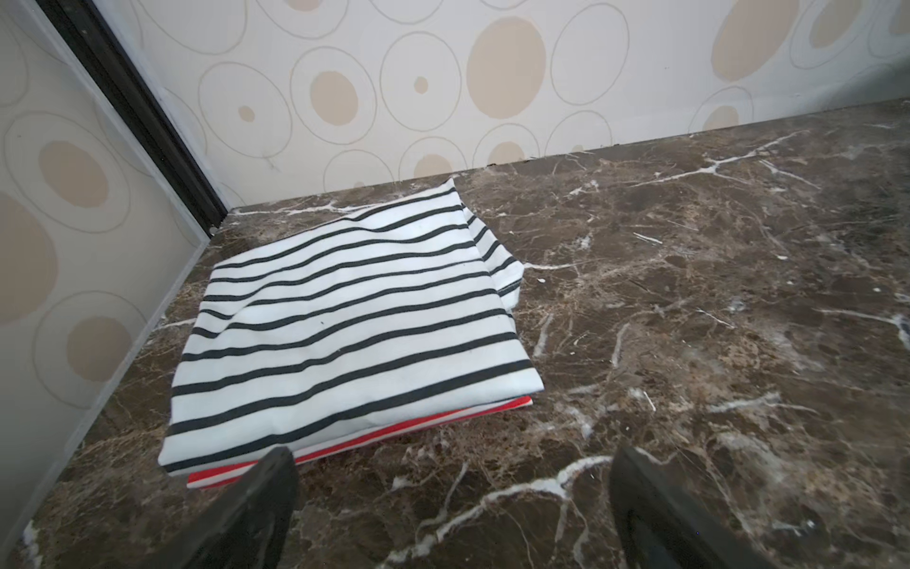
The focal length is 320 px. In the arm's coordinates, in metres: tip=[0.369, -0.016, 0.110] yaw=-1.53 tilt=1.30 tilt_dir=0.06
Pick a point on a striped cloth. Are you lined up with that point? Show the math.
Striped cloth: pixel (352, 342)
Where the gripper would land, going straight down: (465, 549)
Error right in the image ~ -0.060 m
Error up in the image ~ 0.084 m
Image right, in the arm's axes = (cos(yaw), sin(yaw)) = (cos(-1.53), sin(-1.53)) = (0.041, -0.999)
Image up, in the arm's axes = (-sin(yaw), cos(yaw)) = (0.999, 0.041)
Move = error right * image right + error up * image up = -0.060 * (0.041, -0.999) + 0.084 * (0.999, 0.041) = (0.081, 0.063) m
Goal = tip + move = (0.369, -0.016) + (0.081, 0.063) = (0.450, 0.047) m
Length of the move = sqrt(0.081**2 + 0.063**2) = 0.103 m
Lined up (within 0.02 m)? 0.103 >= 0.02, so no
